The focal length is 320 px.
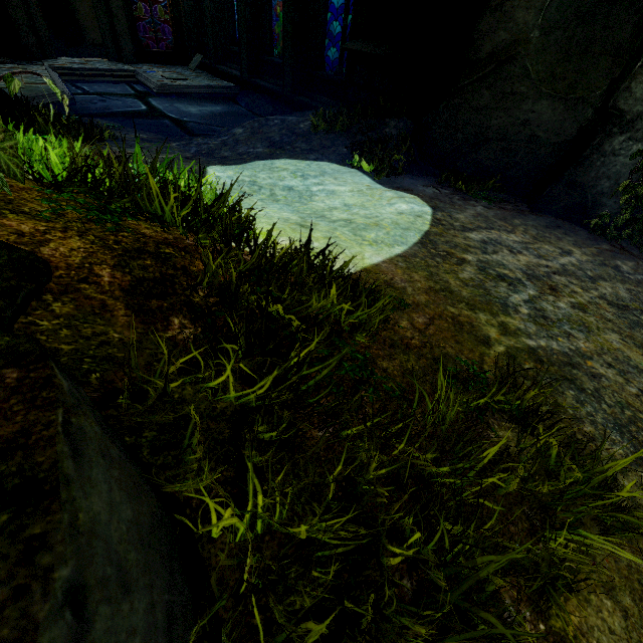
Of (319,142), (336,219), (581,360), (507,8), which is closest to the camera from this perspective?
(581,360)

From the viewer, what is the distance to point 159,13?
2003 centimetres

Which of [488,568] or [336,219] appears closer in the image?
[488,568]

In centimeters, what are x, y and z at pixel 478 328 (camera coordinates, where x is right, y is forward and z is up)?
(133, 272, -6)

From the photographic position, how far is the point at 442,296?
3.01m

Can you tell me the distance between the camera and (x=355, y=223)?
4.19 m

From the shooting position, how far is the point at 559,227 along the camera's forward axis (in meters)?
5.44

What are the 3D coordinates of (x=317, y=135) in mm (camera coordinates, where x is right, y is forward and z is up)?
(-83, 7594, 4402)

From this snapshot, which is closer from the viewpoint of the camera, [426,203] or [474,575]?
[474,575]

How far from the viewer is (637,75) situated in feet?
13.9

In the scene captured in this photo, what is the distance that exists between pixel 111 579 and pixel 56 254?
1427 millimetres

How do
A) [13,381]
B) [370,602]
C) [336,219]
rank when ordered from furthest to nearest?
[336,219], [370,602], [13,381]

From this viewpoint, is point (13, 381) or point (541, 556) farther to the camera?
point (541, 556)

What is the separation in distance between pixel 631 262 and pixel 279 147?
6.93 meters

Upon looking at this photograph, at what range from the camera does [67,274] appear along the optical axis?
141cm

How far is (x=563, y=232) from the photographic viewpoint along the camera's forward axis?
5.30 metres

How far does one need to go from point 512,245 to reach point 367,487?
4552 millimetres

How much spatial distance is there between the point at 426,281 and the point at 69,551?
3.12m

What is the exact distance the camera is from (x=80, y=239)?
63.0 inches

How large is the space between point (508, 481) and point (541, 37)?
6.14 metres

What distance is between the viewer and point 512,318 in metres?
2.99

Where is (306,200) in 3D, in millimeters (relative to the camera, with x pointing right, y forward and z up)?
(-242, 5340, 2011)

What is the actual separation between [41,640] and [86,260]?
1499 millimetres
